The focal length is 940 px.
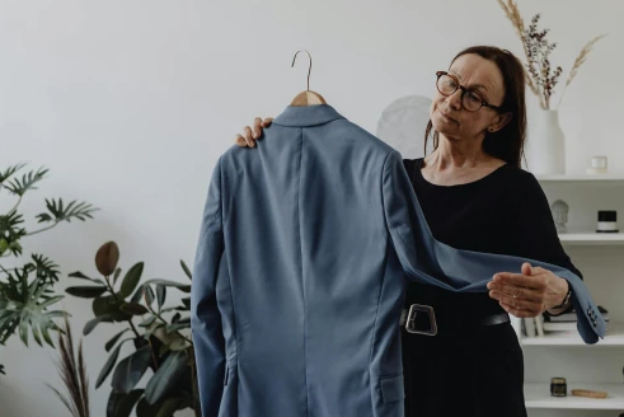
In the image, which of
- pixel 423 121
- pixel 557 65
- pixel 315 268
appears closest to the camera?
pixel 315 268

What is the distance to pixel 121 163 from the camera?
13.0 feet

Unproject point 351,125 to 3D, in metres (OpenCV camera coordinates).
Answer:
(0.08, -0.16, 1.84)

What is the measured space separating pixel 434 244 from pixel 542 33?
6.89 ft

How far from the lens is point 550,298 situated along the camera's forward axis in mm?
1648

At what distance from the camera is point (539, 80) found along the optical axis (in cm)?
365

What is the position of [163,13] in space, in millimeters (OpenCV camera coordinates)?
(-621, -814, 3944)

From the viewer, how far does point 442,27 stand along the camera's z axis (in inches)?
150

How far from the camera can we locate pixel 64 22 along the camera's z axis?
4.00 metres

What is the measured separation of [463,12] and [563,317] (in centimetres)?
127

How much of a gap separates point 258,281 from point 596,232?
7.24 ft

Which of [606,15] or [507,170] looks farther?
[606,15]

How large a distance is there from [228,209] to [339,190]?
23 cm

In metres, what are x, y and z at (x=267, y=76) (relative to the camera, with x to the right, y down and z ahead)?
(-0.18, -0.54, 3.88)

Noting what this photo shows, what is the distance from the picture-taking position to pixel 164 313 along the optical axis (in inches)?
154

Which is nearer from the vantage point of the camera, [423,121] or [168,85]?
[423,121]

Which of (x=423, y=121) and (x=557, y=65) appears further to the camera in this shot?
(x=557, y=65)

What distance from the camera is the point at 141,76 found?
3956mm

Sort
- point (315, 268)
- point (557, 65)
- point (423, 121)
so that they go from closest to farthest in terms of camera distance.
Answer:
point (315, 268)
point (423, 121)
point (557, 65)

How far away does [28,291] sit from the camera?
3402 mm

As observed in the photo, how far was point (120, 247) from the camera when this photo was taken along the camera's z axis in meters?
3.96

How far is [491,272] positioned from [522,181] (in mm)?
255

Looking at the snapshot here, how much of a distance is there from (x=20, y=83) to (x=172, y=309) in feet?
4.04
